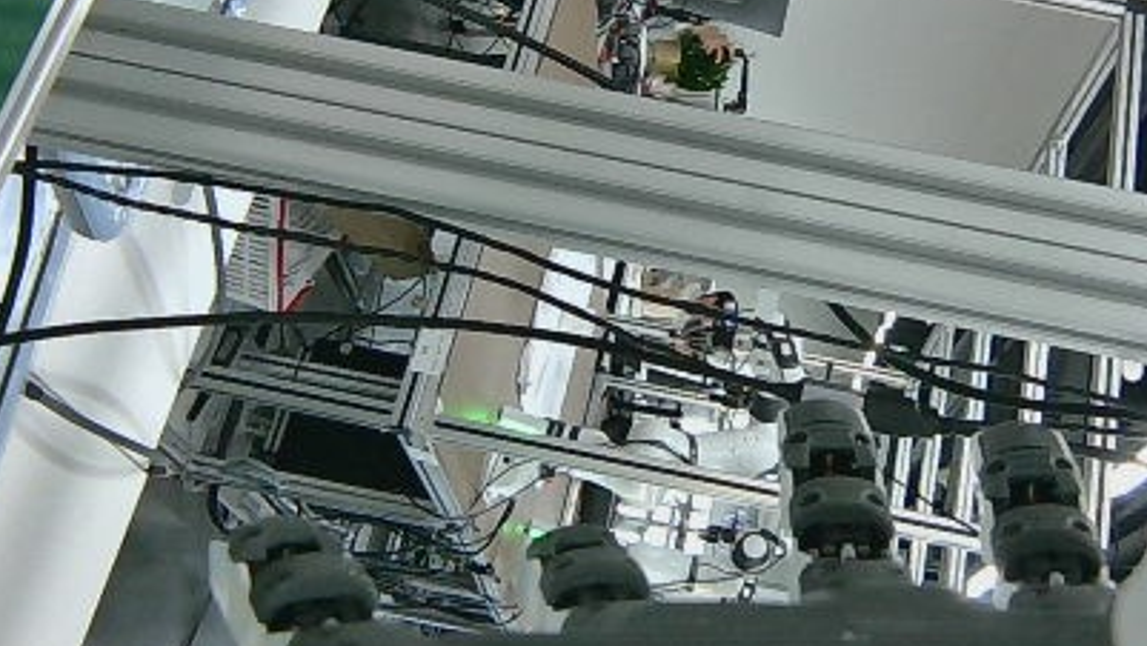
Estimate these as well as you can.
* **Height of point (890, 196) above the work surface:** 256 mm
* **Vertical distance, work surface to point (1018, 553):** 251 mm
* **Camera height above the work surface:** 190 mm
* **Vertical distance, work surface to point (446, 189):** 90 mm
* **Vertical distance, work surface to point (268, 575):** 143 mm
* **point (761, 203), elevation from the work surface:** 208 mm
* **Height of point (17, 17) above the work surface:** 0 mm
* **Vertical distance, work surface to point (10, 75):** 0 mm
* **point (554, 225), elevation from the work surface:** 133 mm
